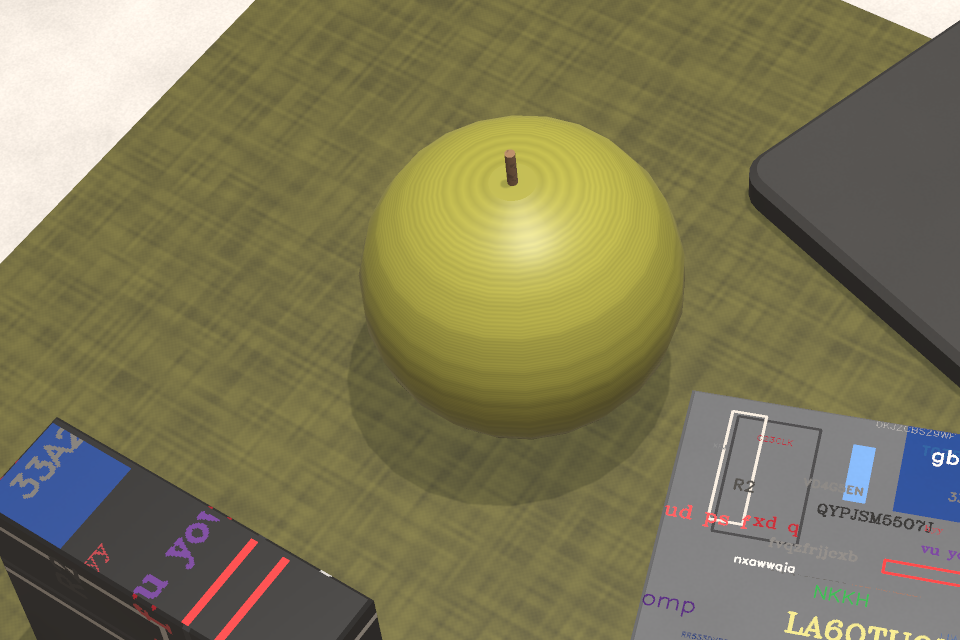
So which is further, point <108, 566> or point <841, 225>? Reply in plain English.

Point <841, 225>, it's more distant.

Is point <42, 484> nearer the camera than point <917, 239> is? Reply YES or NO.

YES

depth from camera for point <533, 150>
(Unit: centimetres) Reply in plain English.

Looks like 58.8 centimetres.

If I drew a straight line from point <42, 484> to point <441, 261>, how long would it be (centimetres)? Reply in plain English.

They're about 10.4 centimetres apart.

Depth to point <441, 261>, please. (Unit: centimetres) Reply in plain English.

Estimated at 57.7 centimetres.

Say the depth of point <8, 454>. (Unit: centimetres) Reply in plain English.

Close to 63.5 centimetres.

